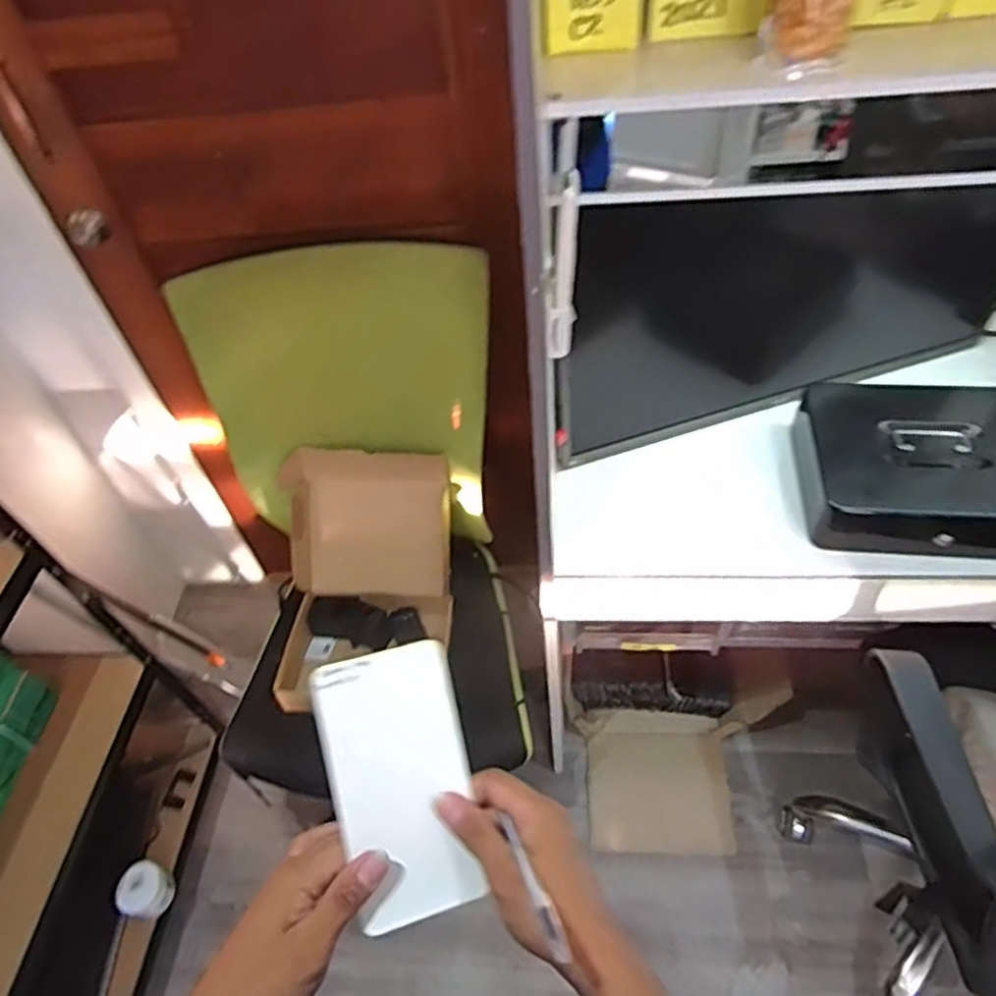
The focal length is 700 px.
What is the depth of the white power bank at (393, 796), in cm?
46.8
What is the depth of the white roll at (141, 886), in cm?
131.0
